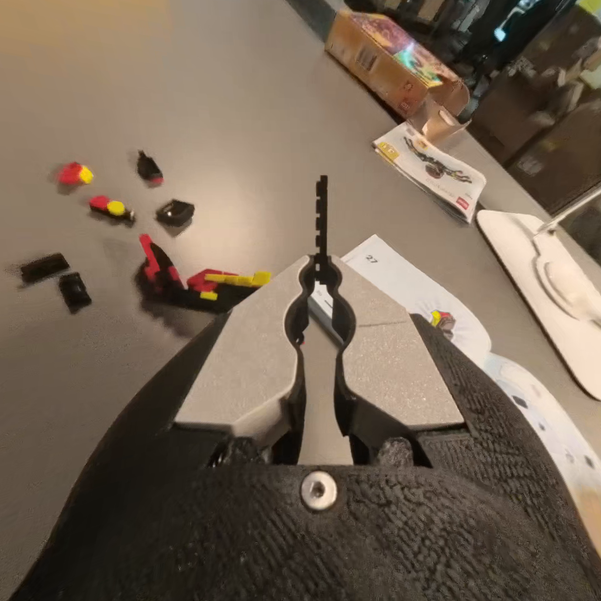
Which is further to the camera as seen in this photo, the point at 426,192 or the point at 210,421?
the point at 426,192

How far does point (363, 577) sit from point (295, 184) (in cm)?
24.5

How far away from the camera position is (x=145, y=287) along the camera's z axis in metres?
0.17

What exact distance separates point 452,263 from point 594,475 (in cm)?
18.9

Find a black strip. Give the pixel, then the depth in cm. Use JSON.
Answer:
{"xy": [322, 221], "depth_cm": 12.9}

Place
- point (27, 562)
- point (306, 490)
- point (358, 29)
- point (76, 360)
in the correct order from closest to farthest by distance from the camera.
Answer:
point (306, 490)
point (27, 562)
point (76, 360)
point (358, 29)

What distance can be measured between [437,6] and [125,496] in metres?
4.81

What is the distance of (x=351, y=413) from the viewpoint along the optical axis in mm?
72

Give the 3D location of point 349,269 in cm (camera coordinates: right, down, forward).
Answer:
(2.1, -1.3, 11.8)

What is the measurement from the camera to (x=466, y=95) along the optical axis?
1.379ft

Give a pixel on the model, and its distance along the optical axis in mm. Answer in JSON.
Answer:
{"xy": [197, 283], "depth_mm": 156}

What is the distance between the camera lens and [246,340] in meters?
0.09

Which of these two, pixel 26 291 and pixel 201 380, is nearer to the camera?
pixel 201 380

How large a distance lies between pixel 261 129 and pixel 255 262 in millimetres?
144

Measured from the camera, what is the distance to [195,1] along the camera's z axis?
0.32 metres

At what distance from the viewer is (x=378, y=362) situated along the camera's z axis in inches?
3.09

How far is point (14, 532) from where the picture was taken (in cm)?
11.3

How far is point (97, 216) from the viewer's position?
0.570 feet

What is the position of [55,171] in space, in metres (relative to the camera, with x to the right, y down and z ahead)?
(-0.139, -0.074, 0.177)
